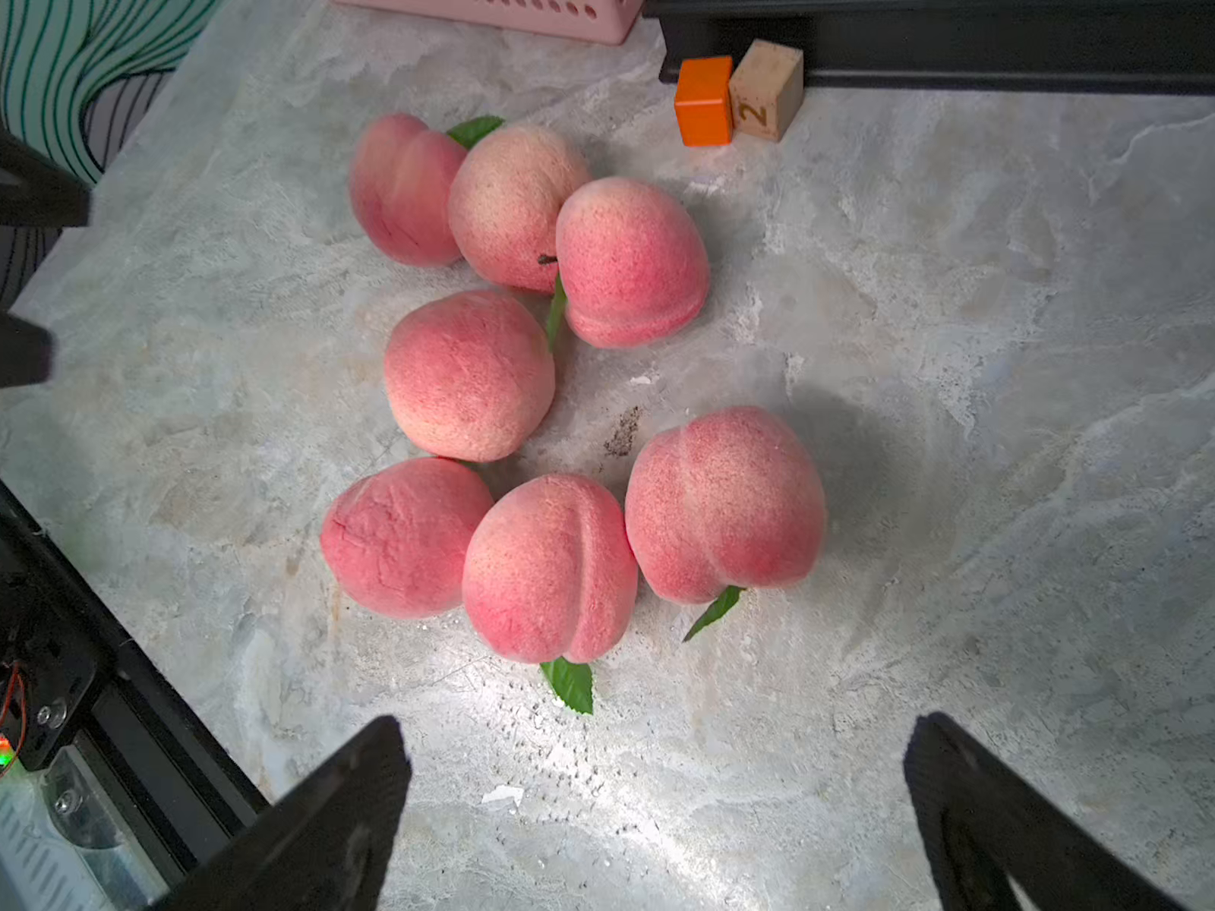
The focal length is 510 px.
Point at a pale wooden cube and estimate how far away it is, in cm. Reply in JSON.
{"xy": [765, 89], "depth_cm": 27.0}
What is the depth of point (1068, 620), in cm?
20.8
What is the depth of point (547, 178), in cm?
25.3
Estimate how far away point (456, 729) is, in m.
0.261
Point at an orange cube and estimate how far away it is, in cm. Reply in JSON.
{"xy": [705, 102], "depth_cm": 28.0}
